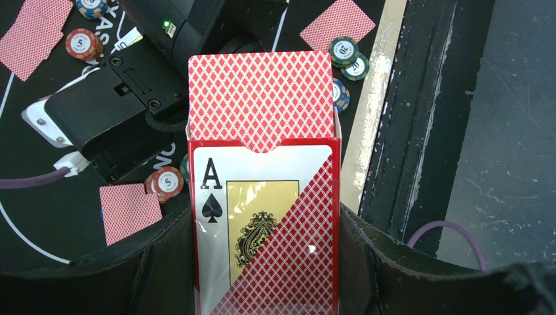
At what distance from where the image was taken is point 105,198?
1.224ft

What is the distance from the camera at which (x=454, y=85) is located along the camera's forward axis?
374mm

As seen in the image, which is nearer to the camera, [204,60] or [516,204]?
[204,60]

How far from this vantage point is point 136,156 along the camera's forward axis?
19.8cm

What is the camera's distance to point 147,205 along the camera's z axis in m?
0.366

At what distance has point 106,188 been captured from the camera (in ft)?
1.223

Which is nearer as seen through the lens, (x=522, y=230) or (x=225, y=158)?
(x=225, y=158)

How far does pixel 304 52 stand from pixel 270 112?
1.19 inches

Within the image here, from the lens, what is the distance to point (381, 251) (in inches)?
3.23

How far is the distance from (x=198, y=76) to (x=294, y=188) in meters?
0.064

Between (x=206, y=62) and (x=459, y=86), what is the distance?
374 millimetres

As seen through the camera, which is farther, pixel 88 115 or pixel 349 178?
pixel 349 178

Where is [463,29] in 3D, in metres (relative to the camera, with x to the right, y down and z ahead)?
(0.246, -0.176, 0.378)

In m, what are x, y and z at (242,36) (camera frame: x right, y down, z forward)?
(-0.022, -0.069, 0.157)

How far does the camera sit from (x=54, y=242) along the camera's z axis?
0.376 metres

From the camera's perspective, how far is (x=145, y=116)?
179 mm

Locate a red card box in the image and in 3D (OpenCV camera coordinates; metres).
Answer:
(262, 197), at (-0.008, 0.016, 0.118)

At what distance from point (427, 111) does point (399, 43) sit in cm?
10.1
